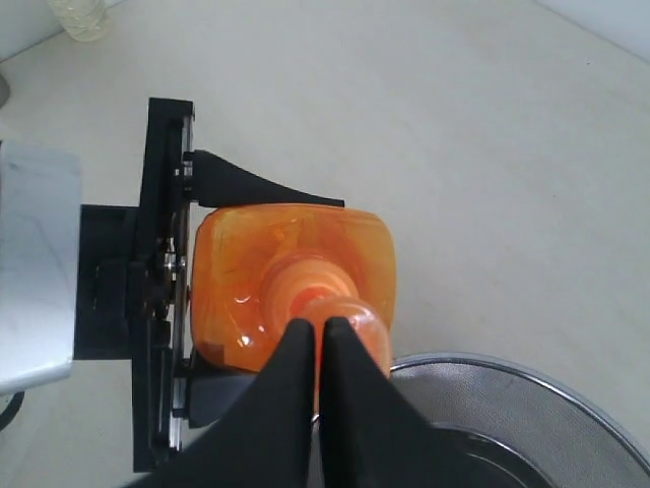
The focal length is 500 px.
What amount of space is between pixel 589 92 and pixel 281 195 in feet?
1.195

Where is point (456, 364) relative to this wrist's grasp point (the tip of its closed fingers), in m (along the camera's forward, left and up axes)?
(0.155, -0.073, -0.046)

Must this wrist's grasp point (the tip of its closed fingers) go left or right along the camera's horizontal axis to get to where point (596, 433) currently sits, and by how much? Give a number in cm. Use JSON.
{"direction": "right", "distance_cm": 14.2}

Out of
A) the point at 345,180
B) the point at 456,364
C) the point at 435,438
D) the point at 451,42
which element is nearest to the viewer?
the point at 435,438

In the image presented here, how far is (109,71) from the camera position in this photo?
1.932 feet

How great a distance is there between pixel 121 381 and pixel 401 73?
14.78 inches

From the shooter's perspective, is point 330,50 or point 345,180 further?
point 330,50

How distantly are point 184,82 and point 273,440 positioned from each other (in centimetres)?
53.7

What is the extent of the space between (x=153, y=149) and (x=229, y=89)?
33.6 cm

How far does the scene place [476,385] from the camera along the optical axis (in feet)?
0.906

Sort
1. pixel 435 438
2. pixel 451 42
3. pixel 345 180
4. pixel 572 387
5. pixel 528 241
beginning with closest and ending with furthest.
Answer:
pixel 435 438 < pixel 572 387 < pixel 528 241 < pixel 345 180 < pixel 451 42

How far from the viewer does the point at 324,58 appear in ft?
1.754

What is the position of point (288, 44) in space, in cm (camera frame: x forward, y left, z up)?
(55.7, 3.8, 19.8)

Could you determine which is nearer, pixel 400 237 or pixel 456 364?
pixel 456 364

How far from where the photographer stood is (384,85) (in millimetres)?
498

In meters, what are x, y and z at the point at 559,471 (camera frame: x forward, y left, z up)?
(0.266, -0.124, -0.131)

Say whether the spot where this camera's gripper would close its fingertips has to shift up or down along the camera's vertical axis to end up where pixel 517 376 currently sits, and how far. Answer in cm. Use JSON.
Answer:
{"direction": "down", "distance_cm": 5.1}

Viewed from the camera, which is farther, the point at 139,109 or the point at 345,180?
the point at 139,109

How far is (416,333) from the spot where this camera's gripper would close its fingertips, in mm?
259

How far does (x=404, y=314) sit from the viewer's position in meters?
0.374

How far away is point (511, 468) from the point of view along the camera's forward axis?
0.891ft

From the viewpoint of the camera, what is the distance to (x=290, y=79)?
0.525 meters

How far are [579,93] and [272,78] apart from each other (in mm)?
296

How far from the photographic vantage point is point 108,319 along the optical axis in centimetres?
19.5

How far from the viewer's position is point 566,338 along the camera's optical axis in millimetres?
347

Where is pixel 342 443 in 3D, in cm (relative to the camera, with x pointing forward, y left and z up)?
(7.2, -0.3, -3.2)

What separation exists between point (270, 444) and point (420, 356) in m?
0.222
